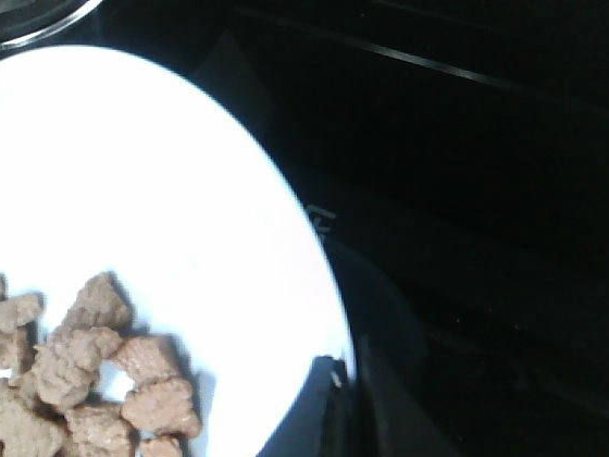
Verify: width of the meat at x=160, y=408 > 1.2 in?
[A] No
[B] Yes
[A]
